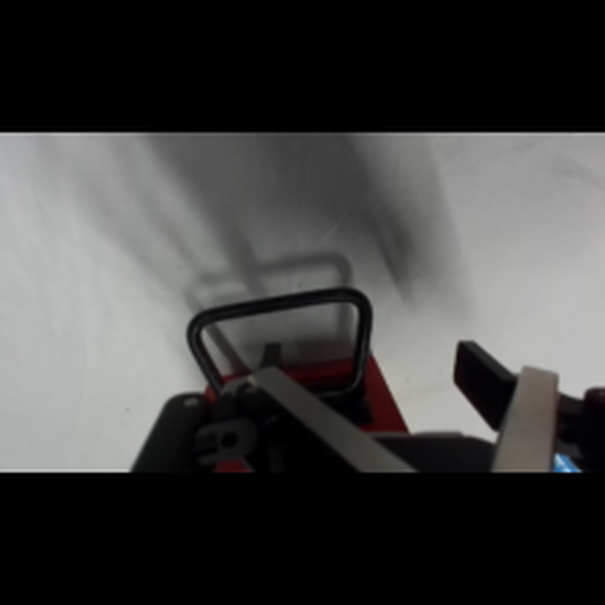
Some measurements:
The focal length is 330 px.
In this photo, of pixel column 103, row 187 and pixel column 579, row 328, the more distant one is pixel column 579, row 328.
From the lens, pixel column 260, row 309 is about 182 millimeters away.
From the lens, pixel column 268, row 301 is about 183 millimeters away.
